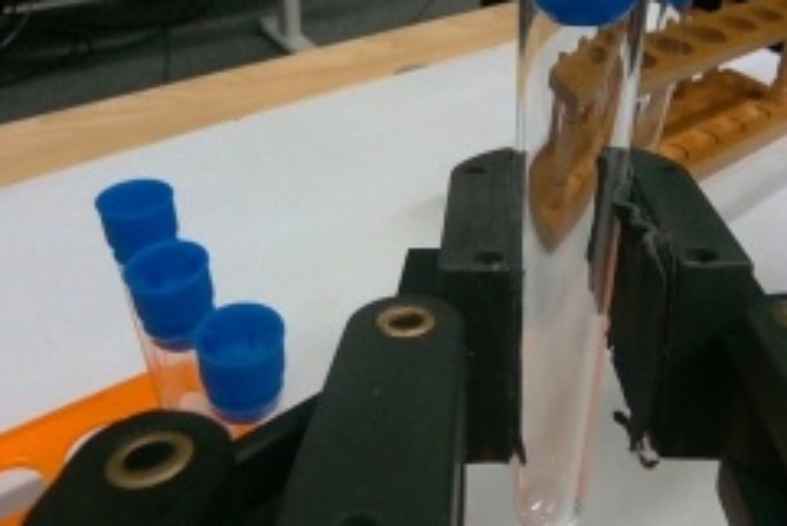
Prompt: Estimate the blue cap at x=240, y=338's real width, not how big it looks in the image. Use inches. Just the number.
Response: 0.6

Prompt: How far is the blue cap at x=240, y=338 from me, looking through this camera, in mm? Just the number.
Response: 132

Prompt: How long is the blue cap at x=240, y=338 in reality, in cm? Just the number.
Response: 2.2

